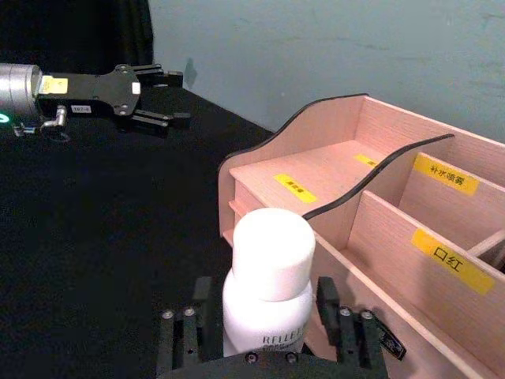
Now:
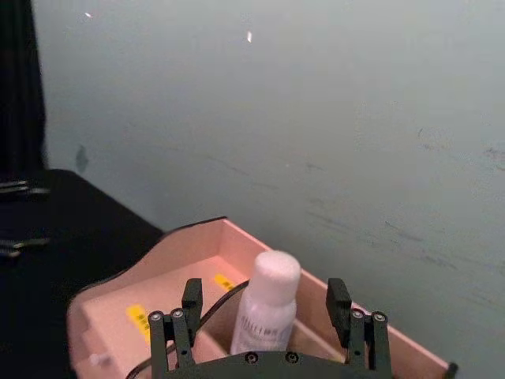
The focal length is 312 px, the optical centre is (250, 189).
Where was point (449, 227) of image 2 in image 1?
out of view
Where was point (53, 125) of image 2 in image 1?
[160, 41]
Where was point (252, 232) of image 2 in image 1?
hidden
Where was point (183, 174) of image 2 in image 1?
[303, 66]
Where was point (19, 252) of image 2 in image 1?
[167, 123]
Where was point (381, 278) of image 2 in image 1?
out of view
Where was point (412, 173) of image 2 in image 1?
out of view
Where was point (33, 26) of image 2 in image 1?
out of view
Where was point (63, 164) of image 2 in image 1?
hidden
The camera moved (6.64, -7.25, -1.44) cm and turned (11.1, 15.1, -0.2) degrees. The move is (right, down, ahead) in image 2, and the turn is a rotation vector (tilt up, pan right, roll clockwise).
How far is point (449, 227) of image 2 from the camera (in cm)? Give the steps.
In image 1: out of view, so can't triangulate
Estimated depth ≈ 30.8 cm
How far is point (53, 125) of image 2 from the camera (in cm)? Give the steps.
In image 1: (160, 41)
Lens distortion: small
With the camera's turn undone = (160, 41) rotated by (-11.1, -15.1, 0.2) degrees = (72, 97)
Shift in y = 97 − 125 = -28 px
Pixels from centre = 97 − 189 = -92 px
Depth = (focal length × move down − pixels from centre × move ahead) ÷ shift = (312 × (-7.25) − (-92) × (-1.44)) ÷ (-28) = (-2262 − 132.48) ÷ (-28) = -2394.48 ÷ (-28) = 85.5 cm
